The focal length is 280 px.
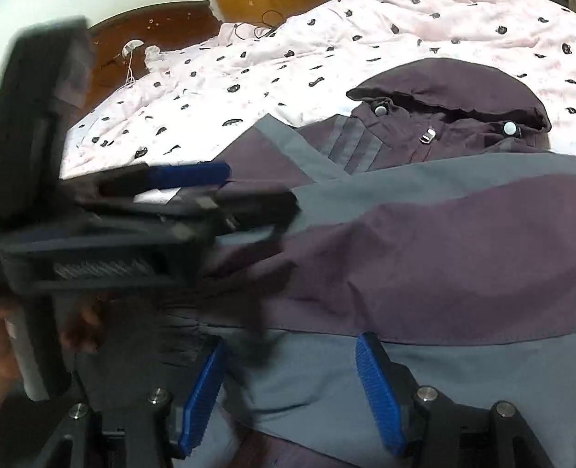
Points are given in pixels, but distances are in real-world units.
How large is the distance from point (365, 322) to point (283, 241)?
0.055 meters

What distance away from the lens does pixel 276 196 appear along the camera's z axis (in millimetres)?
133

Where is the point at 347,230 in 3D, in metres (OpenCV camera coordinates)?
(0.028, -0.002, 0.130)

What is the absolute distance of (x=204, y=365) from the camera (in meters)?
0.087

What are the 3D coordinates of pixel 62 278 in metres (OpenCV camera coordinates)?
(-0.077, 0.013, 0.073)

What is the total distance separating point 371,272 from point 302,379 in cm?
5.8

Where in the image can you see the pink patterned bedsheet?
(391, 16)

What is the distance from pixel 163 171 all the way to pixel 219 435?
0.162 metres

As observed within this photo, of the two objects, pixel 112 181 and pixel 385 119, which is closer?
pixel 112 181

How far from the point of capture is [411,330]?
0.107 meters

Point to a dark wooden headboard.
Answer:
[151, 34]

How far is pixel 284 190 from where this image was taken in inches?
5.37

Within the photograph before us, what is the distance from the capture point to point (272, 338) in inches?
5.24

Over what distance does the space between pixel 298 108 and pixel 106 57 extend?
1434mm

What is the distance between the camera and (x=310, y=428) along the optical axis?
10.0 centimetres

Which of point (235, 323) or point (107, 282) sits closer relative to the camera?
point (107, 282)

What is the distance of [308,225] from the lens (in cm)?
14.1

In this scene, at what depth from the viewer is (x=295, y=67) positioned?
604 mm

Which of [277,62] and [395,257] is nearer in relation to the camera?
[395,257]
